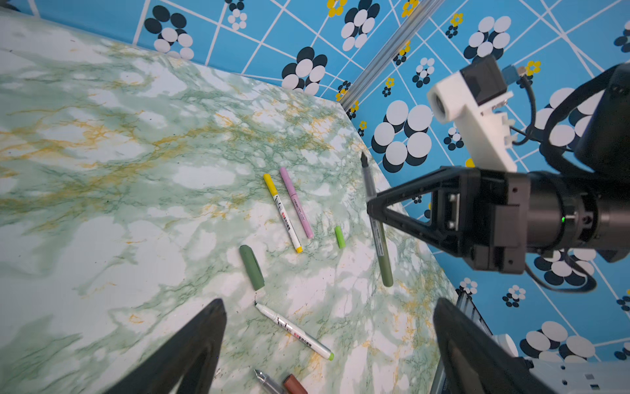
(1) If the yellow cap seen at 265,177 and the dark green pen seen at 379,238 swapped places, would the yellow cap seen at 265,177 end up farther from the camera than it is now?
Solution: no
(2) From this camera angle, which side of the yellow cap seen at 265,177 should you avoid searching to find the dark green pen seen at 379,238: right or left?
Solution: left
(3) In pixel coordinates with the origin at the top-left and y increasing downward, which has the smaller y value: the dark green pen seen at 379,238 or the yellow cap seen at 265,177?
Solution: the yellow cap
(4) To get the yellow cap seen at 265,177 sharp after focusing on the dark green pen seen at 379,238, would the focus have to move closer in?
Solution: no
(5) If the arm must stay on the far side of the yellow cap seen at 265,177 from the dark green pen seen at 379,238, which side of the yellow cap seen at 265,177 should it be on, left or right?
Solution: left
